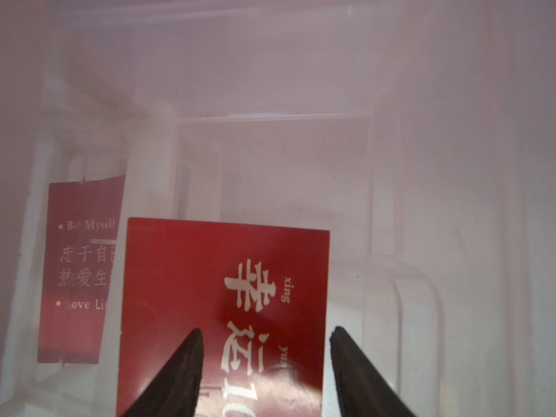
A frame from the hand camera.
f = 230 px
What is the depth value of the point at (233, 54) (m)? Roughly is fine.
Approximately 0.27 m.

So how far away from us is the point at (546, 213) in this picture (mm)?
Estimated at 215 mm.

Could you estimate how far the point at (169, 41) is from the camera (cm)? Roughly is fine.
Around 29 cm.

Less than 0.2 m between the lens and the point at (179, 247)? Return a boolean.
true

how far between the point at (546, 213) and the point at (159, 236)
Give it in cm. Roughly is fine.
The distance is about 31 cm.

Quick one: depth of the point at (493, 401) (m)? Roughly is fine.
Maybe 0.21 m.

